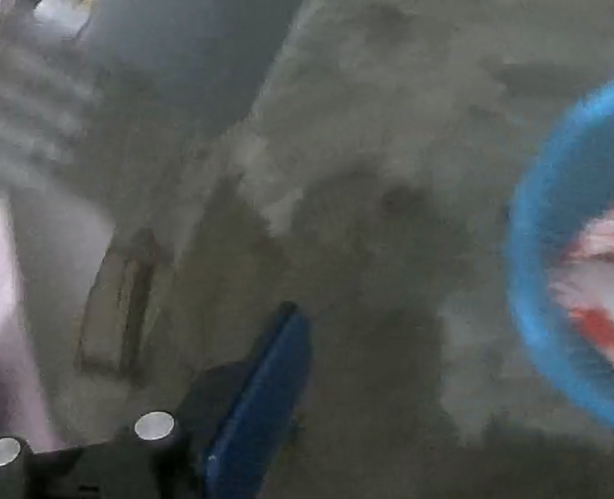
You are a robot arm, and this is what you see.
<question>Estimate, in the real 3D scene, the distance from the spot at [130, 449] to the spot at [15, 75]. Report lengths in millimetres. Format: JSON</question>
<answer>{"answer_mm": 2564}</answer>
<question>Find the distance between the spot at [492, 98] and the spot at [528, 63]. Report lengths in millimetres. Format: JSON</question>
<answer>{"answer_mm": 69}</answer>
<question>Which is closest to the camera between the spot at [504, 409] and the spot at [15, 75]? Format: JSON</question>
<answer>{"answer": "spot at [504, 409]"}</answer>
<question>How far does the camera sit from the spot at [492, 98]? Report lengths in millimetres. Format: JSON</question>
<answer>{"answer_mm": 690}</answer>
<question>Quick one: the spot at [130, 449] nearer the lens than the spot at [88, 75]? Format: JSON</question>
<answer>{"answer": true}</answer>
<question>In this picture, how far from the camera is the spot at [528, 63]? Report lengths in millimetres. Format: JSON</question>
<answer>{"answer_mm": 659}</answer>
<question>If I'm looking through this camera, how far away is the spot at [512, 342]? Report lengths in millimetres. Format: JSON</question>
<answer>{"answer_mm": 584}</answer>
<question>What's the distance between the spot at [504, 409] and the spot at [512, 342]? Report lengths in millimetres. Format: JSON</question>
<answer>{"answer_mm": 77}</answer>
